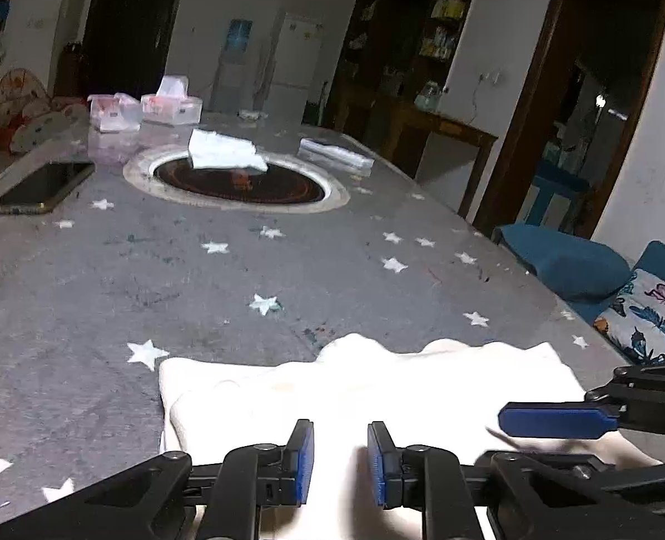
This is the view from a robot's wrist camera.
Query: Give a pixel on a white tissue, and its distance along the optical axis in centimeters.
Result: column 222, row 150, 64.6 cm
Query: Give a pixel on any table, and its distance along the optical axis in centimeters.
Result: column 60, row 295, 23.6 cm
Query: Quick one: depth of the flat white packet (centimeters)?
Result: ~78.9 cm
Query: What is the depth value of the round inset burner at column 238, row 186 (centimeters)?
Result: ~52.4 cm
